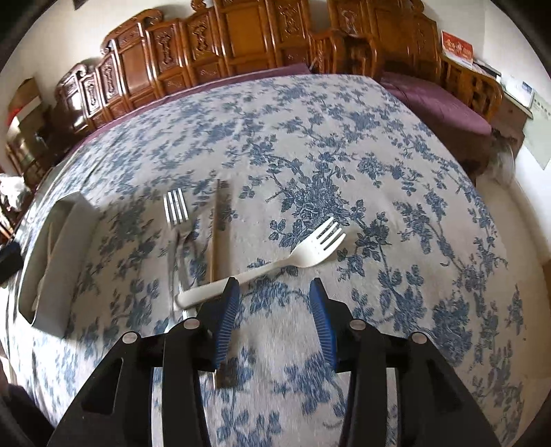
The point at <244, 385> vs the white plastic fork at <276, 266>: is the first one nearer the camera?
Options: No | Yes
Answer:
Yes
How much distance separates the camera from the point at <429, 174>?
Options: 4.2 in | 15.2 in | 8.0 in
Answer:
8.0 in
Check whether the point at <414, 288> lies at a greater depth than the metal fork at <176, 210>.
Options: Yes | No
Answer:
No
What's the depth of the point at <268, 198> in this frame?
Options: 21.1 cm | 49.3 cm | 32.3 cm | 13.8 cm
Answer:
21.1 cm
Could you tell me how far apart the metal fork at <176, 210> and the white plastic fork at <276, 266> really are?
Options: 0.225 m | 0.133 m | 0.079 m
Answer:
0.133 m
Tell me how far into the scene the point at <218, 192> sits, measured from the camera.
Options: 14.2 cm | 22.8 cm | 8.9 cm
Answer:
22.8 cm
